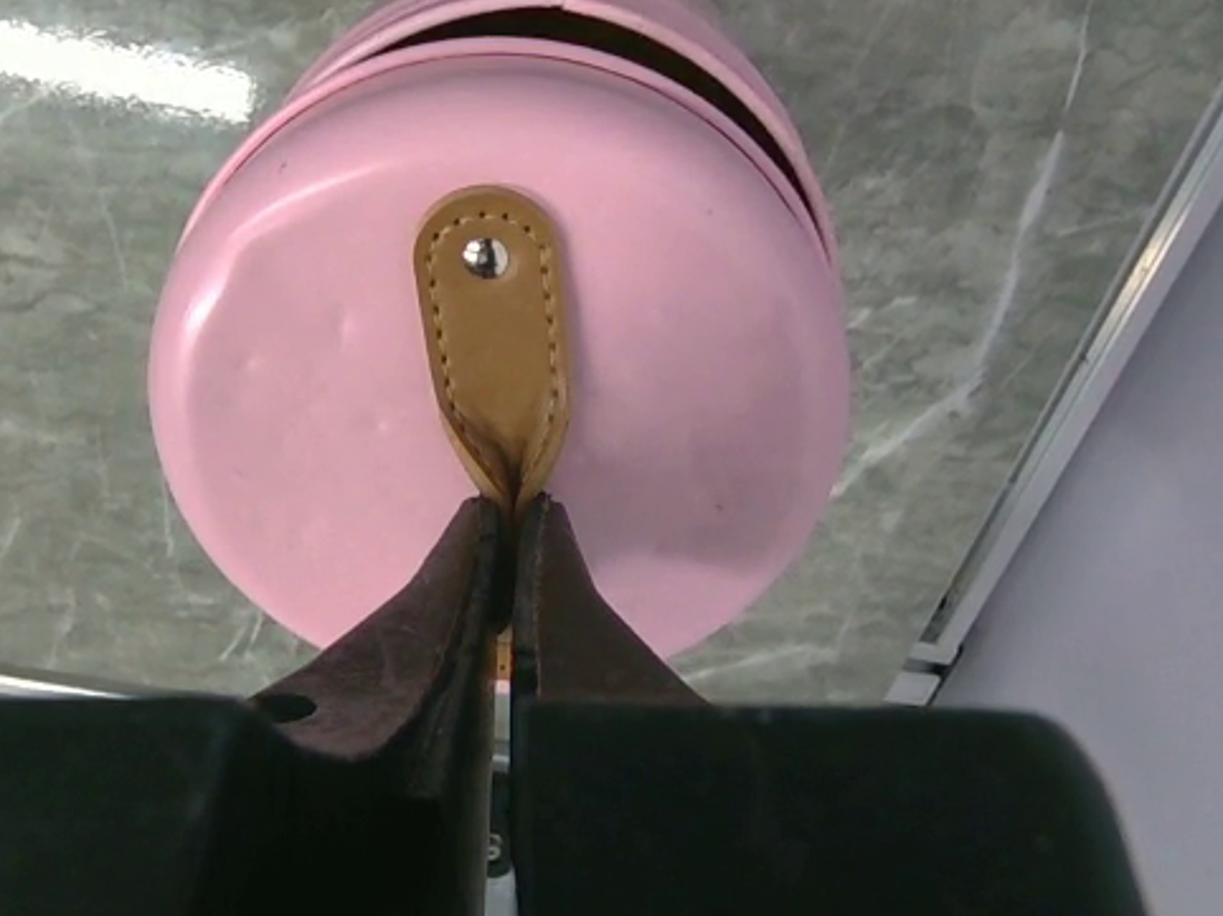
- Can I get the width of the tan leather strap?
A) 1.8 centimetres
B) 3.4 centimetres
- A
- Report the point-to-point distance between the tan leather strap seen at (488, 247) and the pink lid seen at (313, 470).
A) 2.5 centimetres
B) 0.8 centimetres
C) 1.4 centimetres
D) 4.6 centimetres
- D
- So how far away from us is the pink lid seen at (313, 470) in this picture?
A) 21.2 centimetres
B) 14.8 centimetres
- B
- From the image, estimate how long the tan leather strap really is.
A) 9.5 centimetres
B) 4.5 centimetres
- B
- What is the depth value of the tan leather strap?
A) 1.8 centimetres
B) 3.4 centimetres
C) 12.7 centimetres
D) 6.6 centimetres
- C
